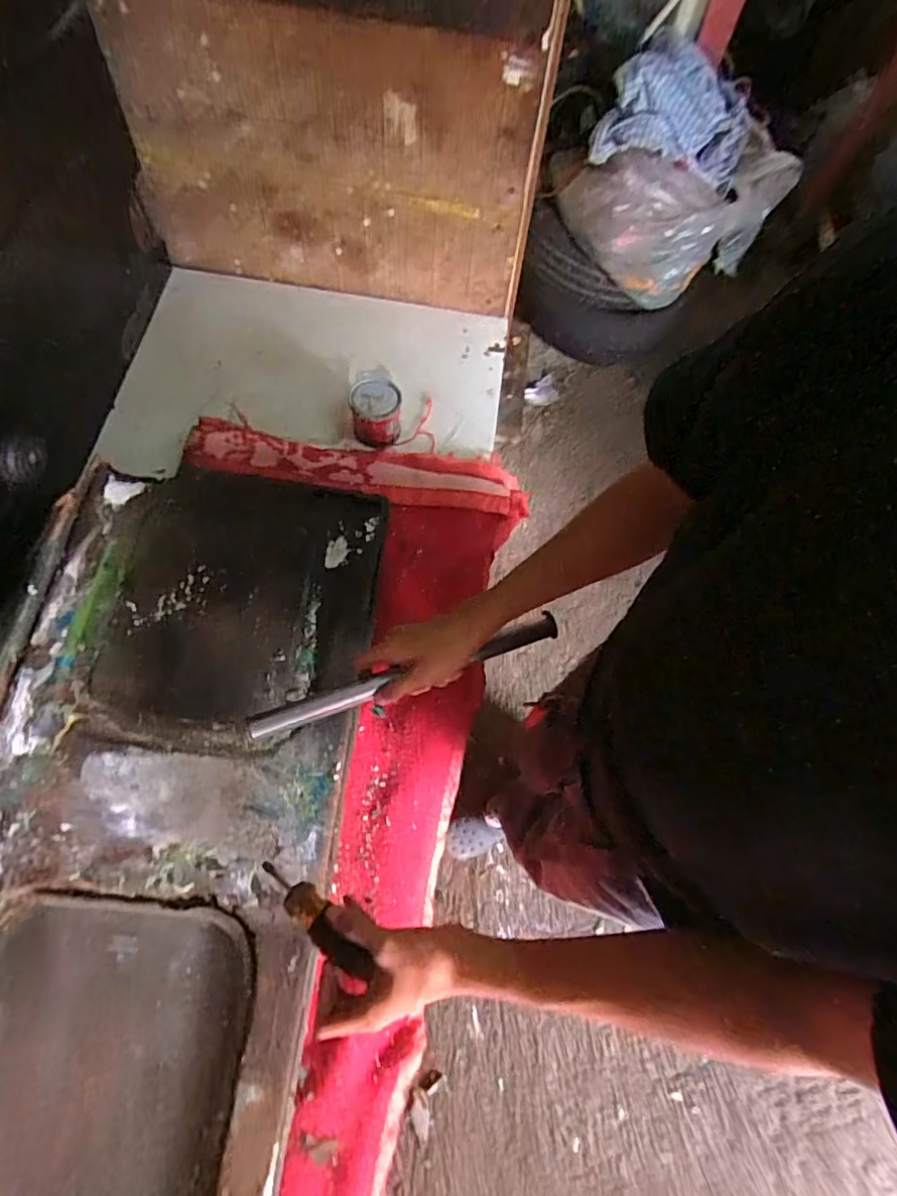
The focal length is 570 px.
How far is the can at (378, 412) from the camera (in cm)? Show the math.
Edges: (374, 376), (374, 448)
True size parallel to the image plane ≈ 10.3 cm
Size in pixels = 448 − 376 = 72 px
Depth = focal length × true size ÷ size in pixels = 570 × 10.3 ÷ 72 = 81.5 cm
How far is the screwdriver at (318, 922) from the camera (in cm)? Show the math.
Edges: (266, 861), (369, 982)
True size parallel to the image plane ≈ 13.8 cm
Size in pixels = √((369 − 266)² + (982 − 861)²) = 159 px
Depth = focal length × true size ÷ size in pixels = 570 × 13.8 ÷ 159 = 49.5 cm
